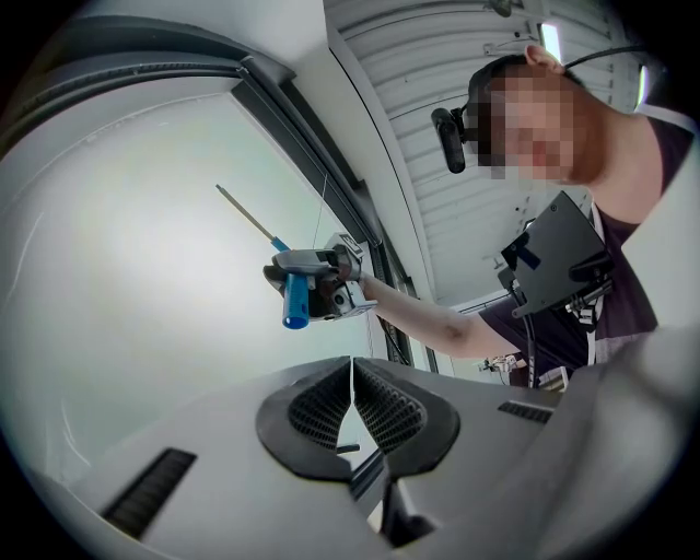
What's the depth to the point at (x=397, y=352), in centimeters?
approx. 50.1 centimeters
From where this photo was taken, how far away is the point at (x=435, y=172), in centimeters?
approx. 137.4 centimeters
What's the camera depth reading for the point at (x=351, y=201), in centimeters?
approx. 57.5 centimeters
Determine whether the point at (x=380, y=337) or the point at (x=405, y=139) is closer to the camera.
the point at (x=380, y=337)
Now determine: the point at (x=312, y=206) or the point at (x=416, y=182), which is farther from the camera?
the point at (x=416, y=182)
